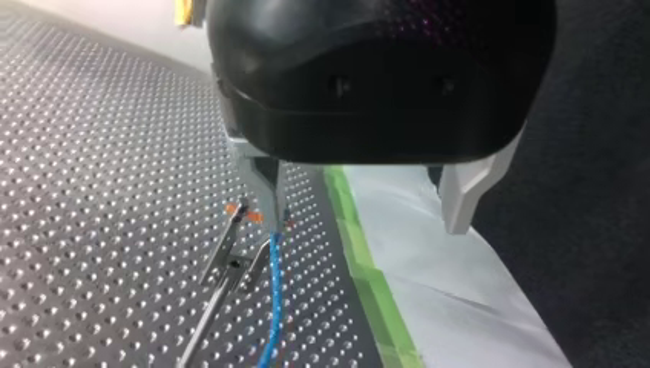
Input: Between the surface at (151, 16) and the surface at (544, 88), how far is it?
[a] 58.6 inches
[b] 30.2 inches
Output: b
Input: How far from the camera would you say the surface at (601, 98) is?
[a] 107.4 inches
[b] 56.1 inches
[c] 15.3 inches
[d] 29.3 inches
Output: d
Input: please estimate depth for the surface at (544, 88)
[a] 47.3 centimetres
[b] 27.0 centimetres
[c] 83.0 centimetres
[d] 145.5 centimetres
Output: c
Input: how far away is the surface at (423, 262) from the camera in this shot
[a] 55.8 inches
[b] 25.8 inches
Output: b
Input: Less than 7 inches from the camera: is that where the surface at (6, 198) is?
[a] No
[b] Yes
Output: a
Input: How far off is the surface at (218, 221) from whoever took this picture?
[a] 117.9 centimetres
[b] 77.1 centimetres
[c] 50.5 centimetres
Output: c
